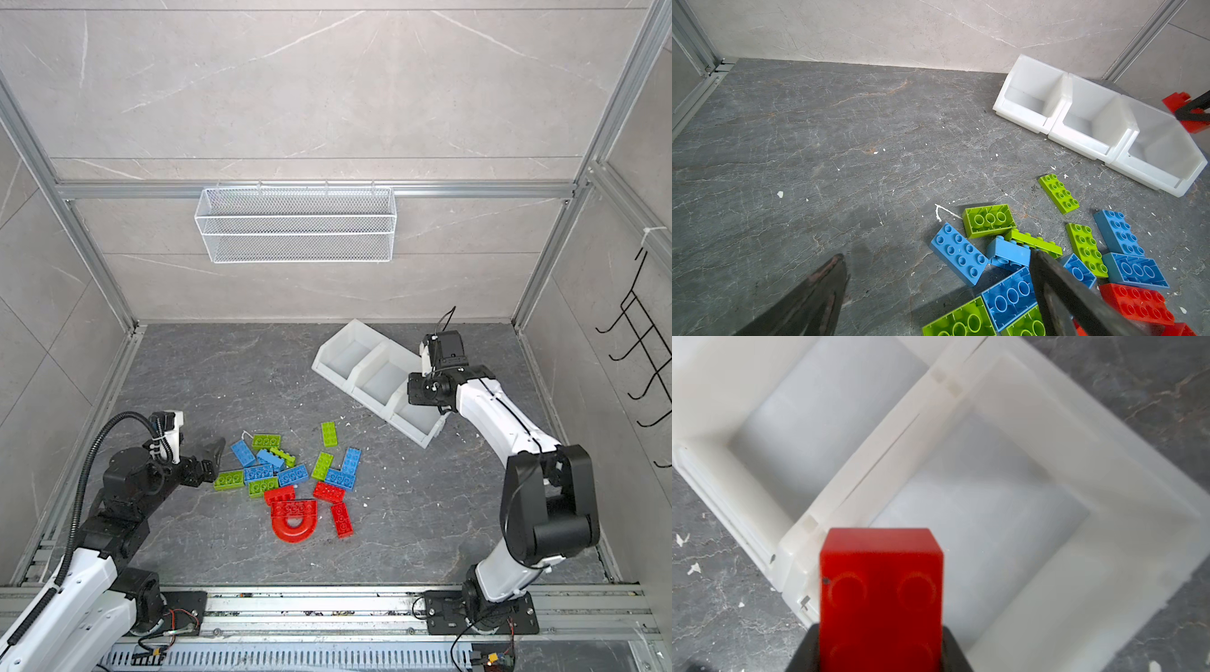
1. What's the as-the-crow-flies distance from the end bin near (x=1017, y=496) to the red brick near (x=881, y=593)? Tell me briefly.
Straight line: 6.2 in.
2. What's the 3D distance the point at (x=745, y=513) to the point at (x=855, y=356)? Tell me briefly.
My estimate is 5.1 in.
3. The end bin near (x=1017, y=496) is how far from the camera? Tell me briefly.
8.5 in.
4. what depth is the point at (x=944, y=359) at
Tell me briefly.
Roughly 5.4 in from the viewpoint.
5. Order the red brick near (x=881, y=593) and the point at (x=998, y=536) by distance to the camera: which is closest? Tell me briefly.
The nearer one is the red brick near (x=881, y=593).
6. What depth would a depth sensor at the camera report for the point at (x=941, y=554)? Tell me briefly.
Its depth is about 3.1 in.
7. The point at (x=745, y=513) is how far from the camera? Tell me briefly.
6.4 in from the camera.
